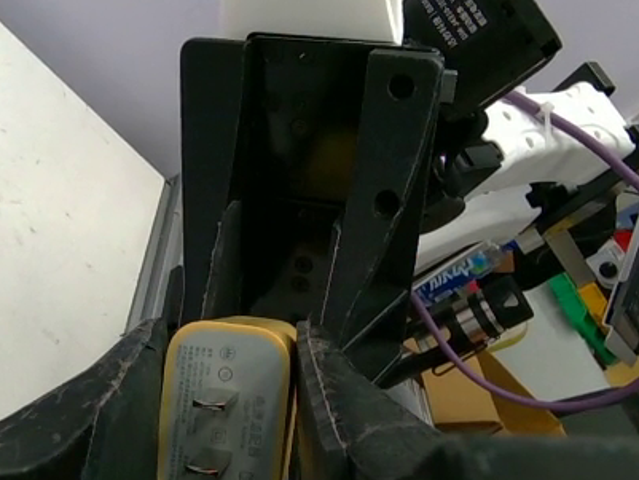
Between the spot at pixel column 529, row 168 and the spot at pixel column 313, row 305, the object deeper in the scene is the spot at pixel column 529, row 168.
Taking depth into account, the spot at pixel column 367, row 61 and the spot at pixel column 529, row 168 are two hundred seventy-three millimetres apart.
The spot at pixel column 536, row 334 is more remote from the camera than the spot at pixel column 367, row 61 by two thousand seven hundred forty-three millimetres.
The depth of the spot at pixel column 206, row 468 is one hundred twenty-six millimetres.
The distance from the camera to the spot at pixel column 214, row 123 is one hundred eighty-eight millimetres.
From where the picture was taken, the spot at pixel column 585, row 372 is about two thousand seven hundred seventy-two millimetres away.
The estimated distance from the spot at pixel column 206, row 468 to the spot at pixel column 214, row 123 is one hundred three millimetres.
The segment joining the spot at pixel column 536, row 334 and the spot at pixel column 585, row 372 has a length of two hundred sixty millimetres.
